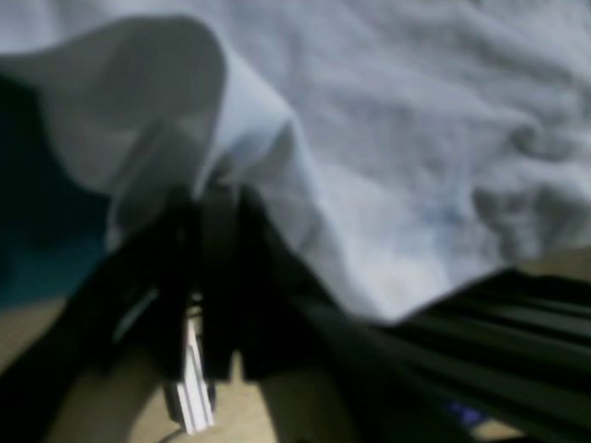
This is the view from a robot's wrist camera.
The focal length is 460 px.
Q1. What distance is the spot at pixel (393, 338) from the camera at?
A1. About 35.0cm.

Q2. the spot at pixel (150, 428) further from lens than the spot at pixel (538, 350)
Write 1 for yes and 0 for no.
A2. 1

Q3. Give the depth of the spot at pixel (432, 334) relative to the camera.
A3. About 32.4cm.

Q4. What depth does the camera see the spot at pixel (493, 402) at?
A4. About 29.2cm.

Q5. Tell me if the spot at pixel (500, 369) is nearer to the camera than 22cm. Write 1 for yes and 0 for no.
A5. 0

Q6. The spot at pixel (432, 334) to the spot at pixel (393, 338), how far?
A6. About 3.4cm.

